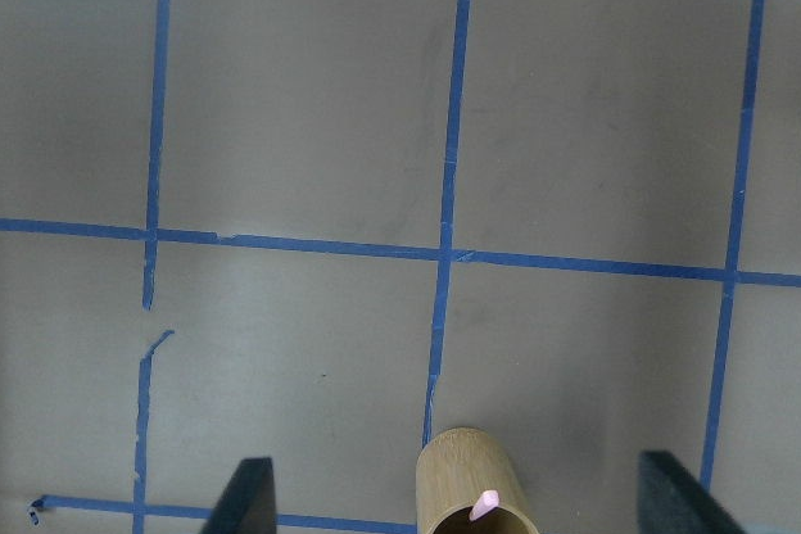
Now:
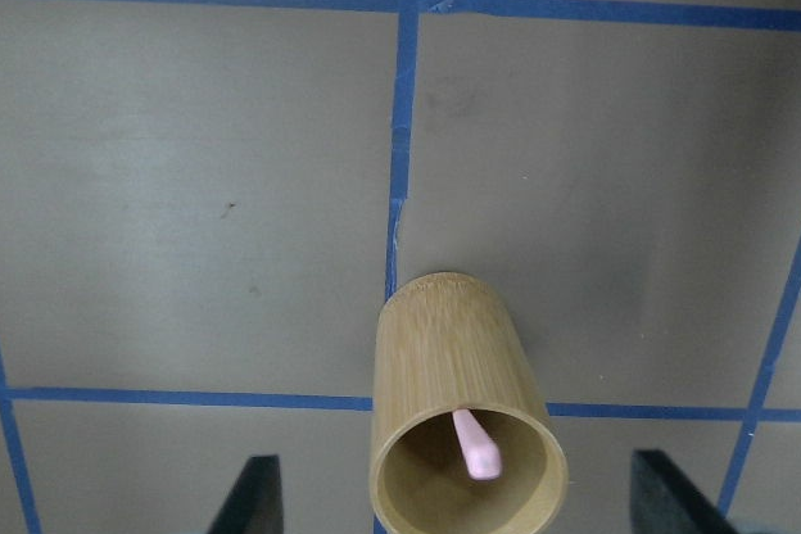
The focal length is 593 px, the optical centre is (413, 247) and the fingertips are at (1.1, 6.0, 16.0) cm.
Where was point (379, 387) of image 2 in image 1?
[421, 500]
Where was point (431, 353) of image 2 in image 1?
[458, 475]
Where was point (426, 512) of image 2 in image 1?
out of view
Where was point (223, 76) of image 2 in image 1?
[329, 294]
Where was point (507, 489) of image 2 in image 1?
out of view
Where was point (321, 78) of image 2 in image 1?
[388, 297]
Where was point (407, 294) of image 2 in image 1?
[439, 441]
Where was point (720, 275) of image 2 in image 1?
[656, 436]
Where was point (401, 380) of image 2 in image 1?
[439, 492]
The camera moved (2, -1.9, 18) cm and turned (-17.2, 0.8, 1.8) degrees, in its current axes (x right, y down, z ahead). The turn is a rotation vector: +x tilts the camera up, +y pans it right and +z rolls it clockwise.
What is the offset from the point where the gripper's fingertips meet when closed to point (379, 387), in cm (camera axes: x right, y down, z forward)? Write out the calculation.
In image 1: (421, 500)
Lens distortion: small
With the camera's turn undone = (421, 500) rotated by (17.2, -0.8, -1.8) degrees = (417, 308)
Disparity in y = 308 − 387 = -79 px
Pixels from centre = 308 − 247 = 61 px
Depth = (focal length × move down − pixels from centre × move ahead) / disparity = (593 × (-1.9) − 61 × 18) / (-79) = (-1126.7 − 1098) / (-79) = -2224.7 / (-79) = 28.2 cm
Right of the camera = (x − centre x) × depth / focal length = (379 − 413) × 28.2 / 593 = -1.6 cm
Down from the camera = (y − centre y) × depth / focal length = (387 − 247) × 28.2 / 593 = 6.7 cm
From the fingertips = (right, down, depth) − fingertips = (-1.6, 6.7, 28.2) − (1.1, 6.0, 16.0) = (-2.7, 0.7, 12.2) cm
If I closed now, would that point be between the fingertips? no
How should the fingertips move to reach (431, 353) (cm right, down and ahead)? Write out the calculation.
In image 1: (458, 475)
Lens distortion: small
With the camera's turn undone = (458, 475) rotated by (17.2, -0.8, -1.8) degrees = (451, 285)
Disparity in y = 285 − 353 = -68 px
Pixels from centre = 285 − 247 = 38 px
Depth = (focal length × move down − pixels from centre × move ahead) / disparity = (593 × (-1.9) − 38 × 18) / (-68) = (-1126.7 − 684) / (-68) = -1810.7 / (-68) = 26.6 cm
Right of the camera = (x − centre x) × depth / focal length = (431 − 413) × 26.6 / 593 = 0.8 cm
Down from the camera = (y − centre y) × depth / focal length = (353 − 247) × 26.6 / 593 = 4.8 cm
From the fingertips = (right, down, depth) − fingertips = (0.8, 4.8, 26.6) − (1.1, 6.0, 16.0) = (-0.3, -1.2, 10.6) cm
If I closed now, would that point be between the fingertips? no
